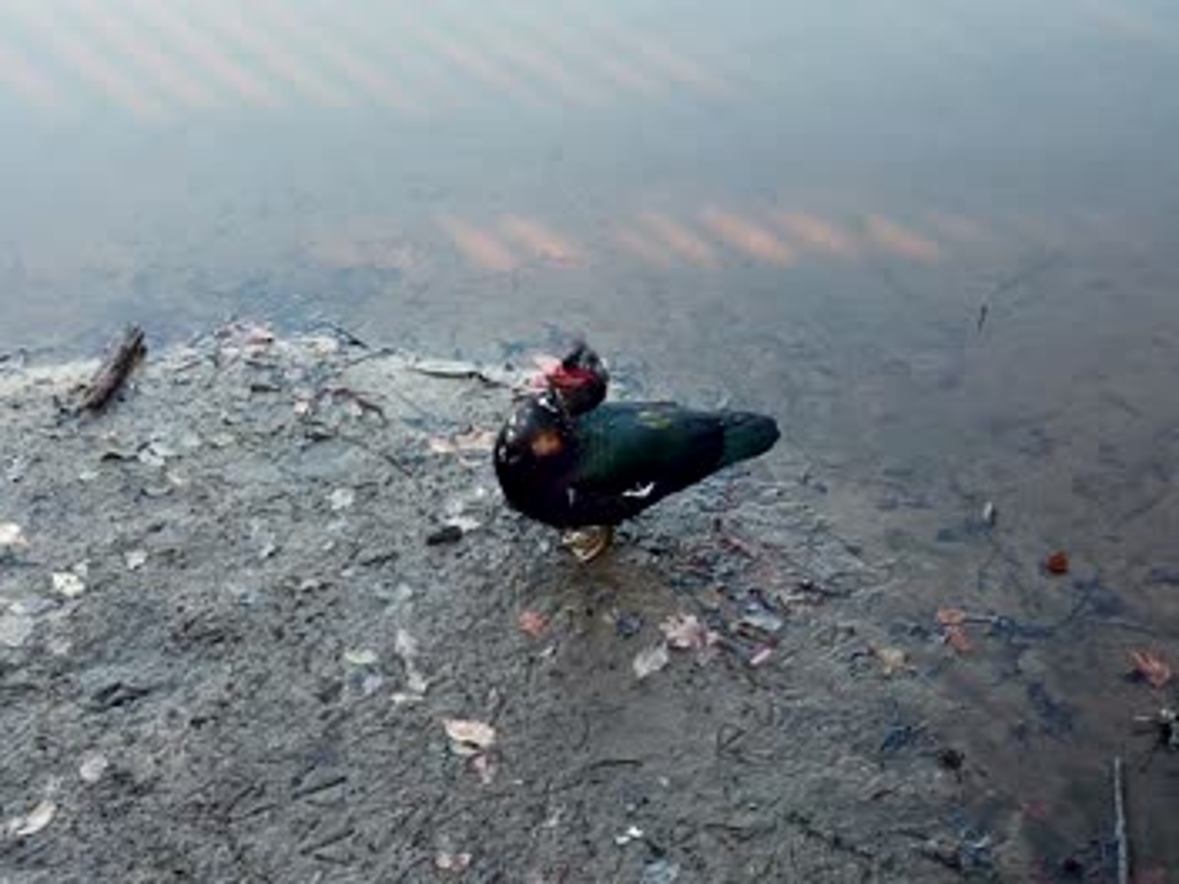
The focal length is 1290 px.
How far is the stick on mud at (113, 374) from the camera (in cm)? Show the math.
Edge pixels: (144, 330), (85, 412)
Actual size ~ 43.5 cm
Size in pixels = sqrt((144 - 85)**2 + (412 - 330)**2) = 101 px
Distance from the camera = focal length * actual size / size in pixels = 1290 * 43.5 / 101 = 555.6 cm
